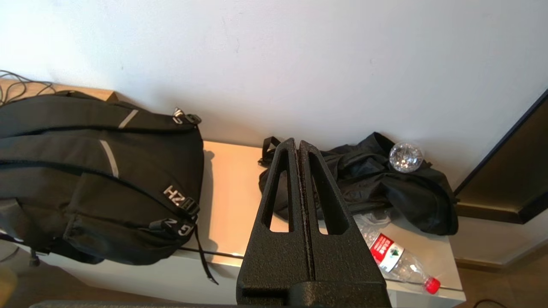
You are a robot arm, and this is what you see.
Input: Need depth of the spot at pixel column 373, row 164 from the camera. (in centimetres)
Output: About 65.0 centimetres.
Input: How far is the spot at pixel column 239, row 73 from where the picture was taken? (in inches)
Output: 25.6 inches or so.
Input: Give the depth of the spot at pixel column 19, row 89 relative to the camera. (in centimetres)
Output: Around 73.6 centimetres.
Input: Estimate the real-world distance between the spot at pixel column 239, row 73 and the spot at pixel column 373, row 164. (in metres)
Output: Close to 0.379 metres.
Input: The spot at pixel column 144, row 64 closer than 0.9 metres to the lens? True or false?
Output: True.
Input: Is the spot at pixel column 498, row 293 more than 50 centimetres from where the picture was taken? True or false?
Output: True.
